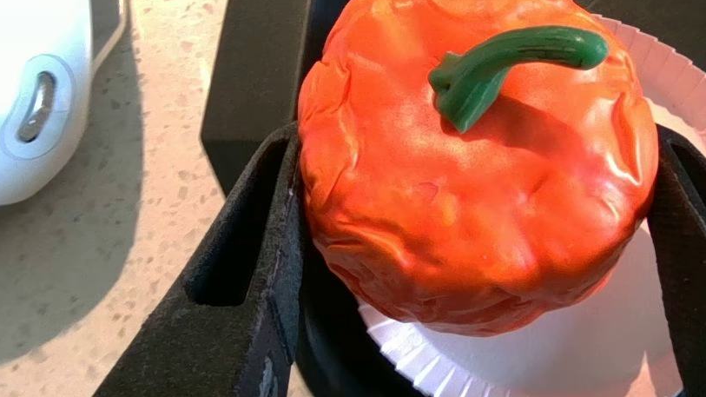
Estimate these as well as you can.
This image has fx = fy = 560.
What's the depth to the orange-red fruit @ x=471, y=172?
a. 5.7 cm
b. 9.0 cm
b
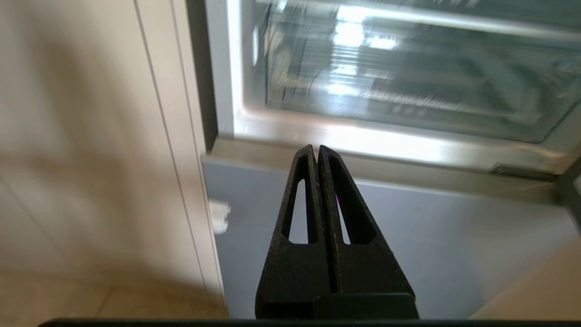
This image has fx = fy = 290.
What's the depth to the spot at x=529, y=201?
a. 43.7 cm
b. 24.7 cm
a
